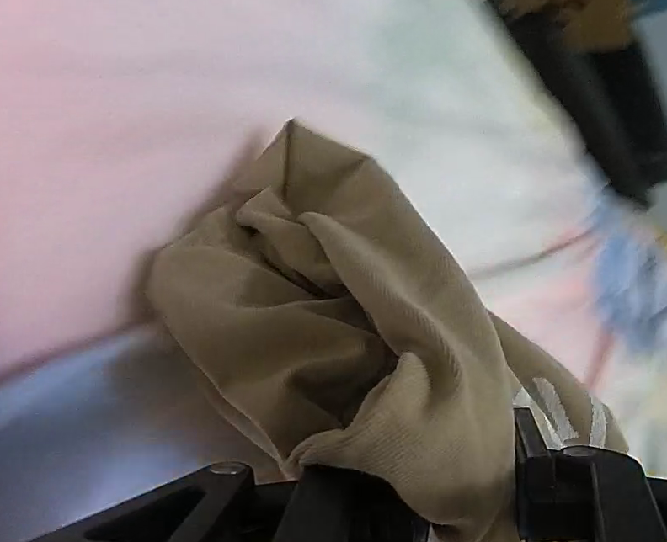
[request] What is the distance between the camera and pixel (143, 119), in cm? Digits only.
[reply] 24.8
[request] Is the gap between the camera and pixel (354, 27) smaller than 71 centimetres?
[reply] yes
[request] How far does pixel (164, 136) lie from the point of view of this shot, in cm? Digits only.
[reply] 25.6
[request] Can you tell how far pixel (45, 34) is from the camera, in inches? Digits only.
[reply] 8.2
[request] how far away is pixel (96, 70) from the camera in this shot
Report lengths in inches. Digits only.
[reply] 9.0
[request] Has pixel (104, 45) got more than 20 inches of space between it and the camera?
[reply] no
